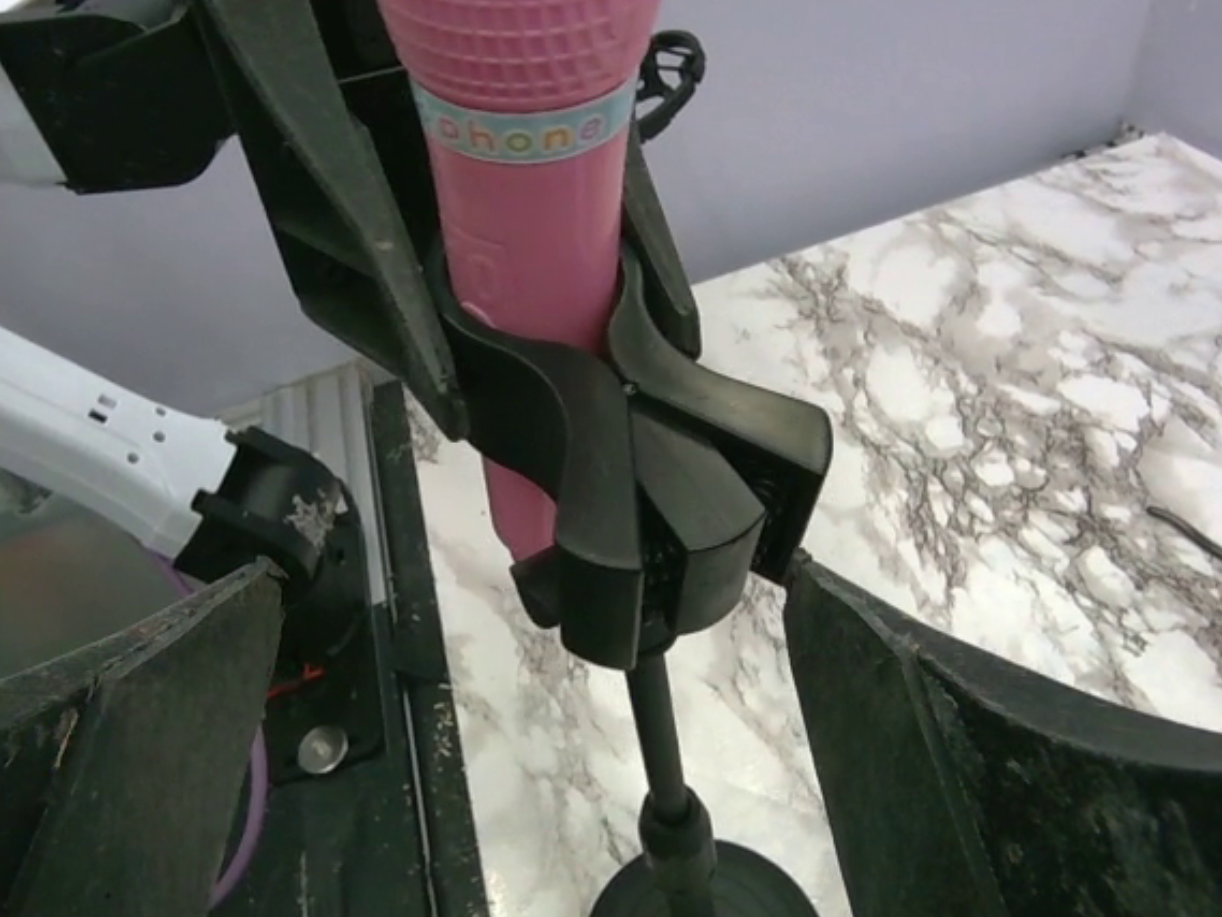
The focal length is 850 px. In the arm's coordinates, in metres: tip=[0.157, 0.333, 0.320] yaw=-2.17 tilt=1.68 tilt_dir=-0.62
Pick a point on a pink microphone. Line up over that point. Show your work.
Pink microphone: pixel (522, 48)
Going straight down, the gripper lands: below the image
Error right in the image ≈ 0.017 m
Error up in the image ≈ 0.023 m
Image right, in the arm's axes = (cos(yaw), sin(yaw)) = (cos(-2.17), sin(-2.17)) = (-0.564, -0.826)
Image up, in the arm's axes = (-sin(yaw), cos(yaw)) = (0.826, -0.564)
Move = error right × image right + error up × image up = 0.017 × (-0.564, -0.826) + 0.023 × (0.826, -0.564) = (0.009, -0.027) m
Goal = tip + move = (0.157, 0.333) + (0.009, -0.027) = (0.166, 0.306) m
Distance to move = √(0.009² + (-0.027)²) = 0.028 m
Already lined up (within 0.02 m)? 0.028 ≥ 0.02, so no
